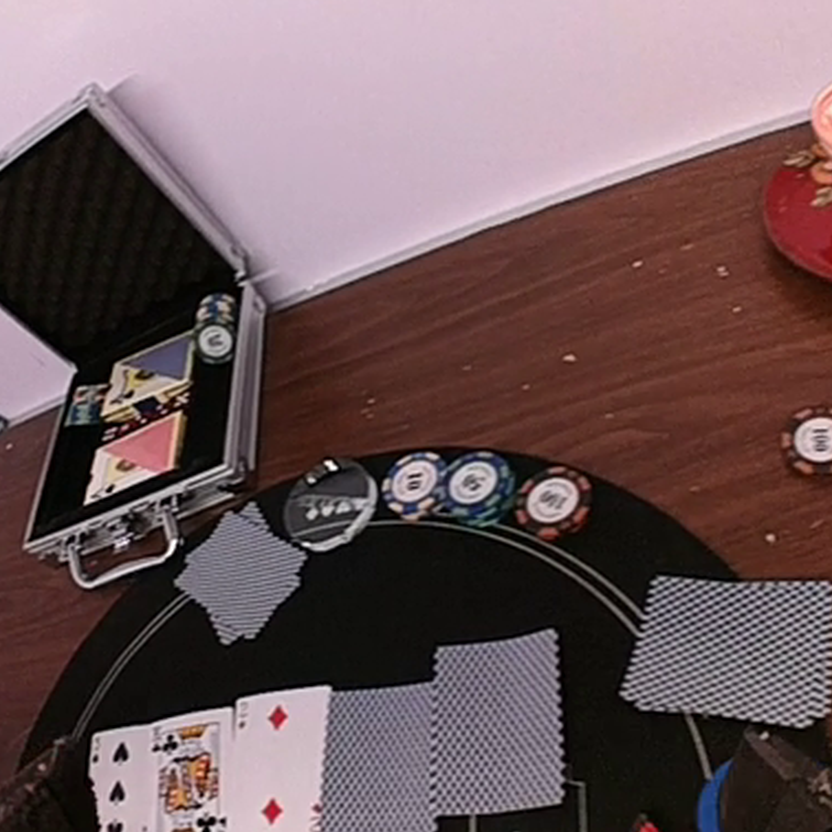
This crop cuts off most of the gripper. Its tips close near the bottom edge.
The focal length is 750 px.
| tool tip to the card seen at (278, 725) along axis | 20.4 centimeters |
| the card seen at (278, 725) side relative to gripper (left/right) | Left |
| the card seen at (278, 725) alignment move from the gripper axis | Left: 6.9 centimeters / down: 21.8 centimeters |
